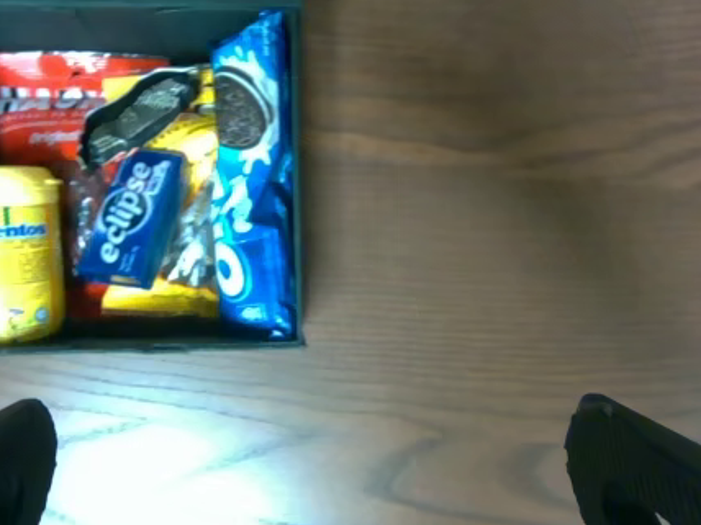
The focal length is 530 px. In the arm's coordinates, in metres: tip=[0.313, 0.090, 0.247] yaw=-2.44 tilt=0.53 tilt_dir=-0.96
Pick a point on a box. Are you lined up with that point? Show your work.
Box: pixel (149, 2)
Spot straight below the gripper: (289, 346)
Offset right in the picture: about -0.074 m
Offset up in the picture: about 0.177 m
Picture right, in the arm's axes = (cos(yaw), sin(yaw)) = (cos(-2.44), sin(-2.44)) = (-0.764, -0.645)
Picture up, in the arm's axes = (-sin(yaw), cos(yaw)) = (0.645, -0.764)
Move = offset right * picture right + offset up * picture up = -0.074 * (-0.764, -0.645) + 0.177 * (0.645, -0.764) = (0.171, -0.087) m
Goal = tip + move = (0.313, 0.090) + (0.171, -0.087) = (0.484, 0.003) m
Length of the move = sqrt(0.171^2 + (-0.087)^2) = 0.192 m
Lined up (within 0.02 m)? 0.192 >= 0.02, so no
